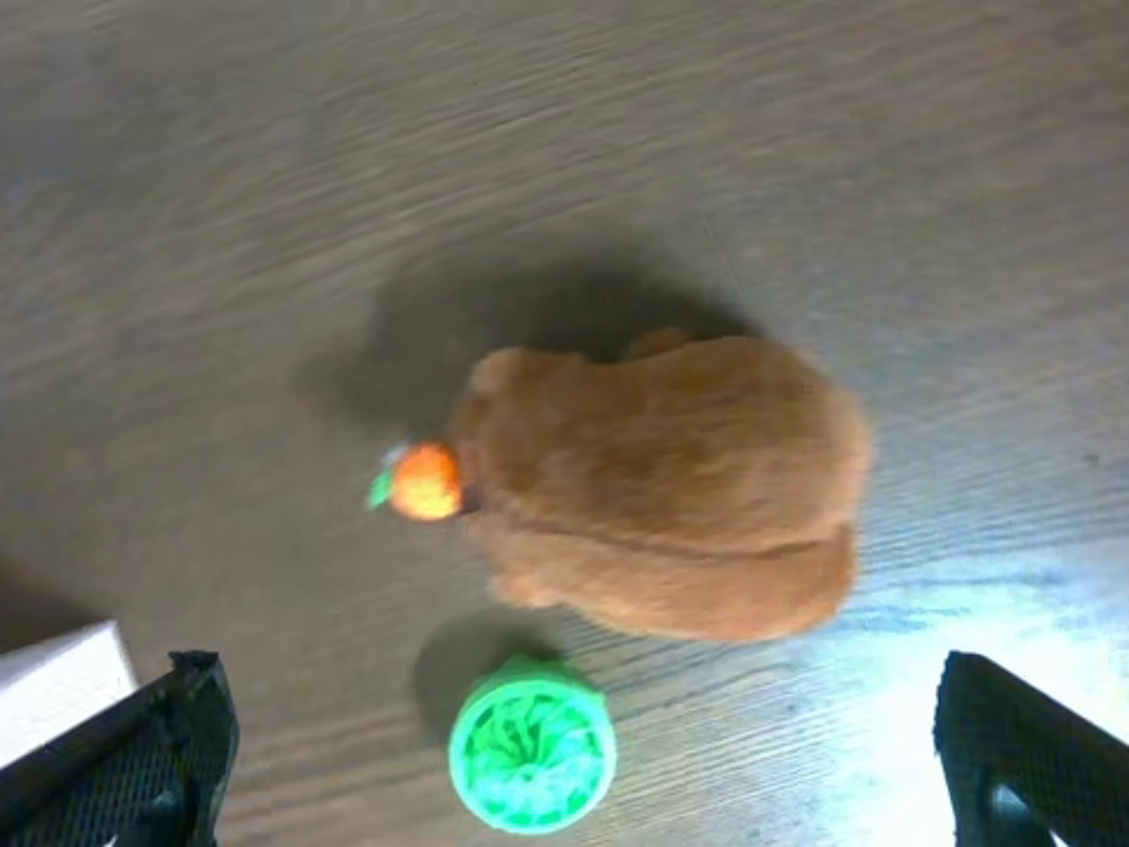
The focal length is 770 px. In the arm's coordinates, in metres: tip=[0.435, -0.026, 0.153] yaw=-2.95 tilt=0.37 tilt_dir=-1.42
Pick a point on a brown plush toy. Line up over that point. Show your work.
Brown plush toy: pixel (669, 467)
Spot straight below the gripper: (560, 548)
Gap right in the picture ≈ 0.024 m
Gap up in the picture ≈ 0.021 m
Picture right, in the arm's axes = (cos(yaw), sin(yaw)) = (cos(-2.95), sin(-2.95)) = (-0.982, -0.190)
Picture up, in the arm's axes = (-sin(yaw), cos(yaw)) = (0.190, -0.982)
Move = gap right * picture right + gap up * picture up = 0.024 * (-0.982, -0.190) + 0.021 * (0.190, -0.982) = (-0.020, -0.025) m
Goal = tip + move = (0.435, -0.026) + (-0.020, -0.025) = (0.415, -0.051) m
Length of the move = sqrt((-0.020)^2 + (-0.025)^2) = 0.032 m
Lined up before moving (within 0.02 m)? 0.032 >= 0.02, so no
